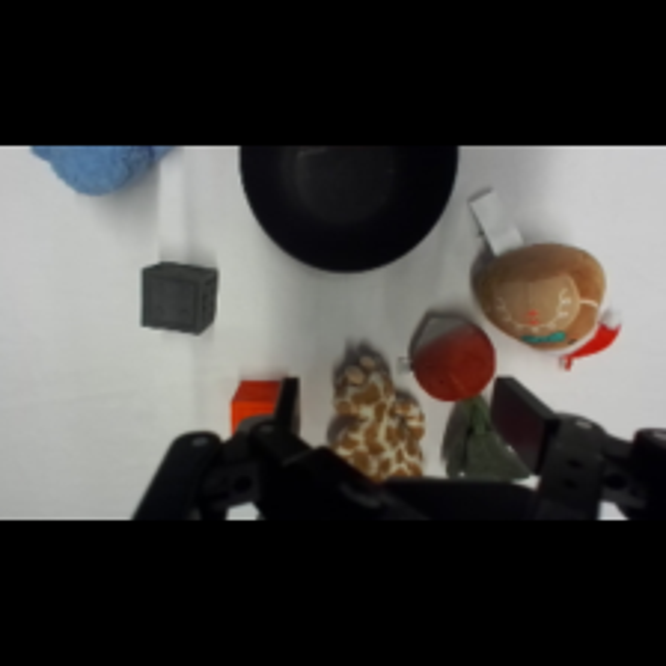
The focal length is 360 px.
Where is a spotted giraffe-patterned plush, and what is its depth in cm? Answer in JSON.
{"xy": [376, 420], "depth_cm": 37.2}
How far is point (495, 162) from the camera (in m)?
0.349
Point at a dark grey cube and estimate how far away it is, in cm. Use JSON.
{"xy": [179, 295], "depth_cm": 33.1}
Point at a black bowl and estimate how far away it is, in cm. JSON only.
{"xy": [349, 200], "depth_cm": 35.5}
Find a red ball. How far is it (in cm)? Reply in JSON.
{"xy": [450, 355], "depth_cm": 33.2}
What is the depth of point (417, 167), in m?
0.332
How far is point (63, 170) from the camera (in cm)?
27.5
